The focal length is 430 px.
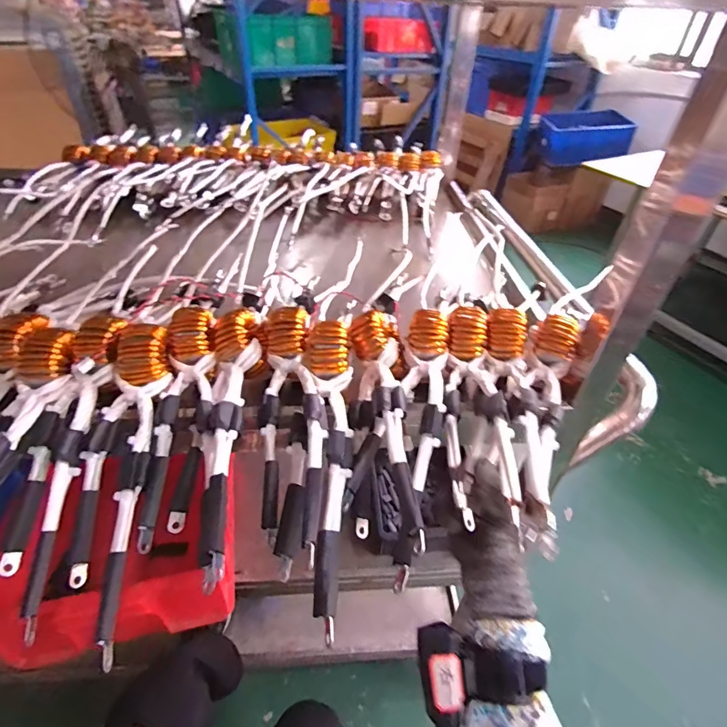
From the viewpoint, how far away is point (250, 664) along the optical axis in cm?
93.2

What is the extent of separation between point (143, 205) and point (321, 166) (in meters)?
0.364

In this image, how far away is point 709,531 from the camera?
1437 millimetres

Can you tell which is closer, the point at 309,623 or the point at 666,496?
the point at 309,623

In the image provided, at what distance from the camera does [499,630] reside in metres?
0.339

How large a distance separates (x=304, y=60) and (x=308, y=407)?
242.1 cm

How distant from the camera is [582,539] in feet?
4.510

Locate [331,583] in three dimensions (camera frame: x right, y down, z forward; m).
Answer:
(-0.024, 0.161, 0.311)

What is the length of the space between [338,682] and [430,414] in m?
0.978

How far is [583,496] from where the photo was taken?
1389 mm

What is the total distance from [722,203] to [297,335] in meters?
2.039

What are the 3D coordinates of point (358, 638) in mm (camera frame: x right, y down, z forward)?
(-12, 623, 963)

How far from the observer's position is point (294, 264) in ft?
2.537

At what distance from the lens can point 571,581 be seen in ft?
4.493

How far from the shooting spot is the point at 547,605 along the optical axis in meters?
1.375

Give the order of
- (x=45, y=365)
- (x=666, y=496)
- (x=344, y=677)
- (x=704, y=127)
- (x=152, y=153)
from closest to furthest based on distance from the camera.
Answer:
(x=45, y=365), (x=152, y=153), (x=344, y=677), (x=666, y=496), (x=704, y=127)

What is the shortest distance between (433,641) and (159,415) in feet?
1.023

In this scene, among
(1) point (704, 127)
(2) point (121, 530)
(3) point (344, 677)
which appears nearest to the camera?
(2) point (121, 530)

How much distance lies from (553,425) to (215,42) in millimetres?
2679

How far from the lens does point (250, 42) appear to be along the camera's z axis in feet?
6.553

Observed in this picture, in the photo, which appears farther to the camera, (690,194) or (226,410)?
(690,194)

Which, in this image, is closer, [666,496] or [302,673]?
[302,673]

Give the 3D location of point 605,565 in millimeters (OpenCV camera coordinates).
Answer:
(763, 639, 1345)
